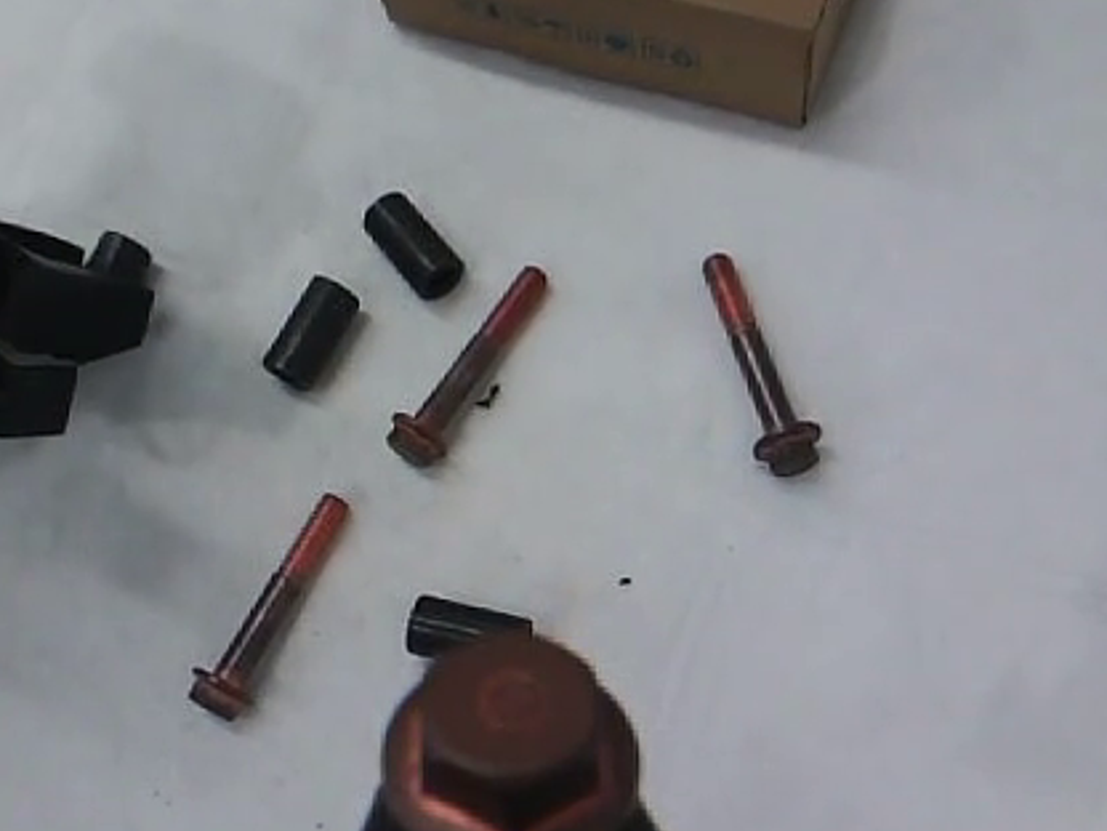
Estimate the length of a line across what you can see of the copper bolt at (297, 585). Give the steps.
Real size ≈ 7.5 cm
Opposite edges: (207, 710), (351, 512)
Size in the image = sqrt((351 - 207)^2 + (710 - 512)^2) = 245 px
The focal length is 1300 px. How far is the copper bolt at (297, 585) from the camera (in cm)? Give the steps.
Distance from the camera = focal length * real size / size in the image = 1300 * 7.5 / 245 = 39.8 cm
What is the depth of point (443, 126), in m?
0.458
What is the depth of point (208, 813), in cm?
39.6
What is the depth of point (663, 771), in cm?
37.8
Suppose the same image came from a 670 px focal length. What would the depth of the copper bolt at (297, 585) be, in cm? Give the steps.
Distance from the camera = focal length * real size / size in the image = 670 * 7.5 / 245 = 20.5 cm
